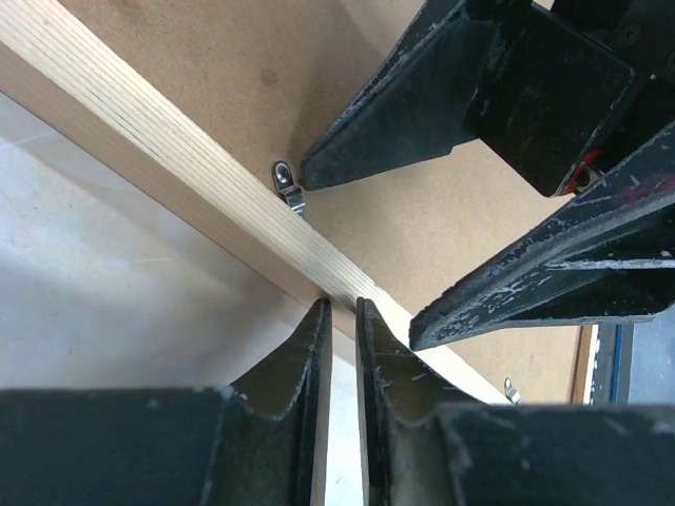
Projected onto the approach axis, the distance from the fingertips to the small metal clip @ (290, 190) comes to 25 mm.
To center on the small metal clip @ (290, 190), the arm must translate left.
